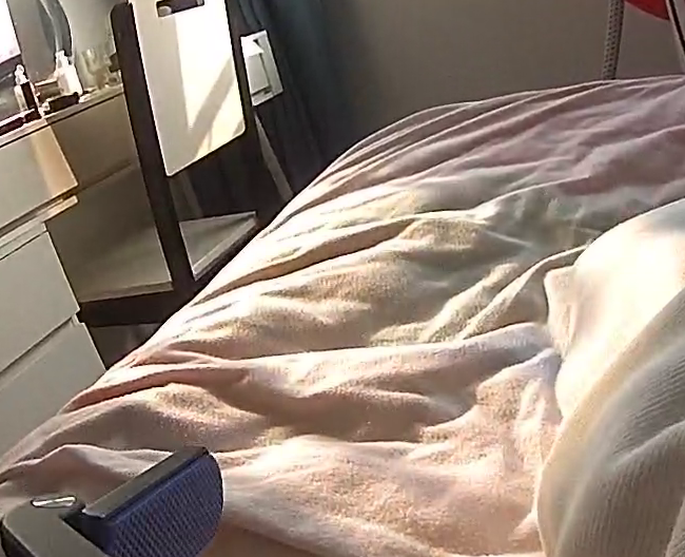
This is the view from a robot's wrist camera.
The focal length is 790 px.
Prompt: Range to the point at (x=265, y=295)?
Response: I'd say 46.8 cm.

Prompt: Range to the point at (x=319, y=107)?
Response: I'd say 196.5 cm.

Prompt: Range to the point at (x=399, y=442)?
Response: I'd say 30.4 cm.

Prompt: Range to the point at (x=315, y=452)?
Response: I'd say 29.8 cm.

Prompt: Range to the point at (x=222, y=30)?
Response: I'd say 150.4 cm.

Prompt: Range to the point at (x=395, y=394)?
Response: I'd say 32.8 cm.

